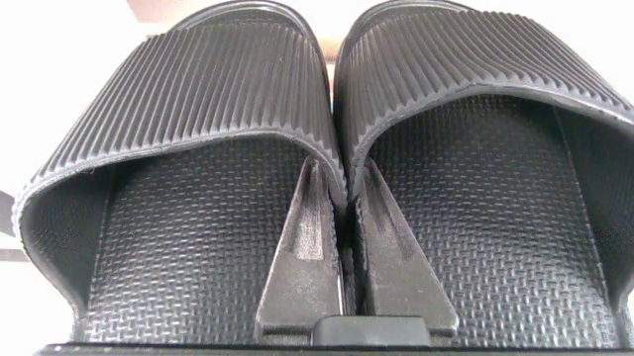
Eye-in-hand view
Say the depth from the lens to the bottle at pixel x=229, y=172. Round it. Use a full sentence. I can't see the bottle here.
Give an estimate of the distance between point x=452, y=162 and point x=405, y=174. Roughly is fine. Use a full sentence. Point x=452, y=162 and point x=405, y=174 sit about 27 mm from each other.
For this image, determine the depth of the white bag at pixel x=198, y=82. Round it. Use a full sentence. The camera can't see the white bag from here.
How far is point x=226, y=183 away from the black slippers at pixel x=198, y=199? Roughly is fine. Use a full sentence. A straight line from point x=226, y=183 to the black slippers at pixel x=198, y=199 would be 15 mm long.
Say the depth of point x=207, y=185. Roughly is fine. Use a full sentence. The camera is separated from point x=207, y=185 by 157 mm.
